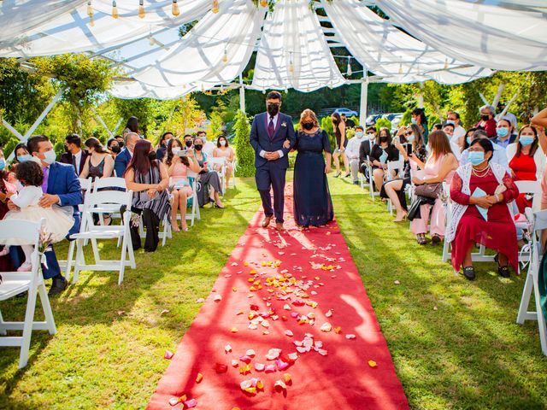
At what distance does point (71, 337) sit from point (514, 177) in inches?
226

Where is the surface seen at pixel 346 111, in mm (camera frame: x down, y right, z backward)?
(-8985, 7016, -38625)

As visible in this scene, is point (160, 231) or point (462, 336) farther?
point (160, 231)

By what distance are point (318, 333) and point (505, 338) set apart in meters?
1.55

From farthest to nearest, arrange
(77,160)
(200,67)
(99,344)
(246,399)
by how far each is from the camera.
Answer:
(200,67)
(77,160)
(99,344)
(246,399)

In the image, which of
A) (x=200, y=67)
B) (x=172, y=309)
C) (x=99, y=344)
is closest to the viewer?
(x=99, y=344)

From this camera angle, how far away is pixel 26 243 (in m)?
3.69

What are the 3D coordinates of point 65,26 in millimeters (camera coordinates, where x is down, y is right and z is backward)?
(-2723, -3181, -6148)

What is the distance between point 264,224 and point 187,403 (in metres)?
4.84

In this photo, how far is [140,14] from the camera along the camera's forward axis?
224 inches

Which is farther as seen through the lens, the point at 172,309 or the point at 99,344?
the point at 172,309

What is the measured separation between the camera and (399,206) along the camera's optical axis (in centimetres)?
755

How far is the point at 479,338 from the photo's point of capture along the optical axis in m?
3.35

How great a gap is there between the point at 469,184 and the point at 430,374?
274cm

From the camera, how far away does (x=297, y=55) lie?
12867 mm

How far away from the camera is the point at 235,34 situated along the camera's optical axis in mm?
9117

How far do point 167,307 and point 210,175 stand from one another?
207 inches

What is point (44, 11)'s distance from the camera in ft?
15.2

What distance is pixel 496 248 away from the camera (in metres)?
4.54

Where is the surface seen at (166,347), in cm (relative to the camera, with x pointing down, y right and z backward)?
(118, -89, -333)

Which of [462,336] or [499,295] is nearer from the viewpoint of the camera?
[462,336]

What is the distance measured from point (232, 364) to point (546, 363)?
2.35 meters

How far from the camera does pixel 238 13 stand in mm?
8016
